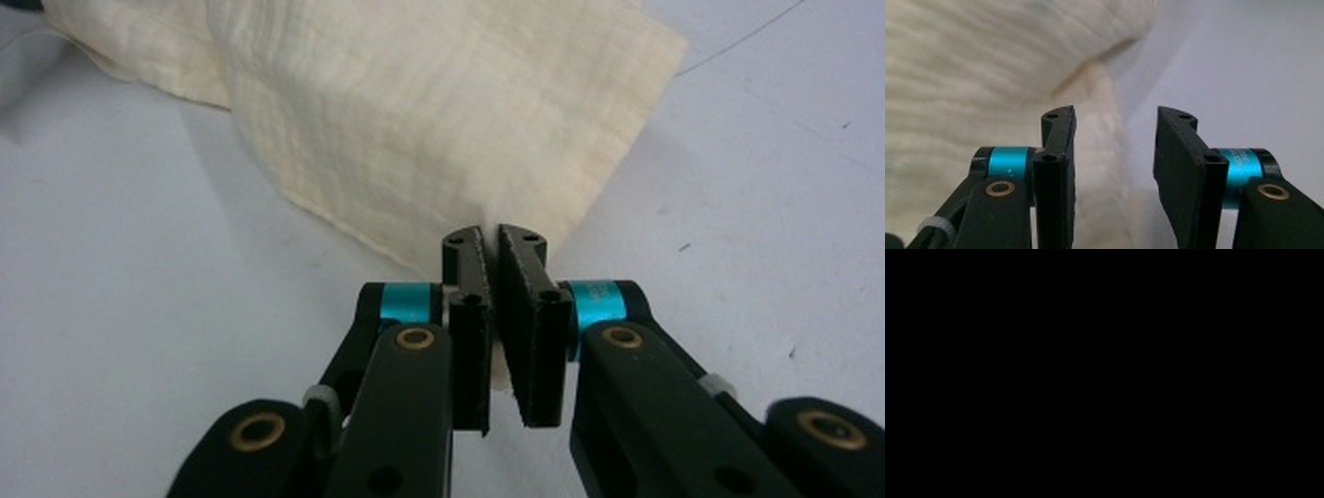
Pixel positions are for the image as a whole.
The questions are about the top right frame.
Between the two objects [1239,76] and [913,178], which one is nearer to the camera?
[913,178]

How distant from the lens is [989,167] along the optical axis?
80 mm

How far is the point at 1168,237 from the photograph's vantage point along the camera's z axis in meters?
0.136

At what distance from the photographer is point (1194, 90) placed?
7.05 inches

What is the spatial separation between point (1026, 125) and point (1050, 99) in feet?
0.062

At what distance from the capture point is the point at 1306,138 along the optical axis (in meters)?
0.169

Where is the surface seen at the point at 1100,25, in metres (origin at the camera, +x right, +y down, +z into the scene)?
(-0.002, -0.052, 0.177)

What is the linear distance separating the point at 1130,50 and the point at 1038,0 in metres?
0.058

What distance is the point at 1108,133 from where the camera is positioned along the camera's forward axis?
153mm

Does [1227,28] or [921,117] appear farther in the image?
[1227,28]

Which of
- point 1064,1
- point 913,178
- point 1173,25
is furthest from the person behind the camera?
point 1173,25

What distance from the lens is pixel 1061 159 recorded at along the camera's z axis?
7.5cm

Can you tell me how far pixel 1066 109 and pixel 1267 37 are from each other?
6.14 inches

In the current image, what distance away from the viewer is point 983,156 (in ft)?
0.268

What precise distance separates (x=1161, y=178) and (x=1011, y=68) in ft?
0.337

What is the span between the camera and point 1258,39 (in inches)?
8.08

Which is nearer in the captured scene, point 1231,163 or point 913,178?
point 1231,163

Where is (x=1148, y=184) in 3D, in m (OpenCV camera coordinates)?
(0.019, 0.026, 0.146)

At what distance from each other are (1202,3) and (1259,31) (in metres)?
0.039

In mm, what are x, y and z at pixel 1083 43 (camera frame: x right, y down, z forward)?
(-11, -42, 173)

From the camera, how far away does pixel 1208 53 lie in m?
0.195

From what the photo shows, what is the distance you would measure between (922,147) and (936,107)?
0.081 feet

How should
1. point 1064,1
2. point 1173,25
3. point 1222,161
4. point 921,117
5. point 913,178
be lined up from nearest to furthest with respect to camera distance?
1. point 1222,161
2. point 913,178
3. point 921,117
4. point 1064,1
5. point 1173,25
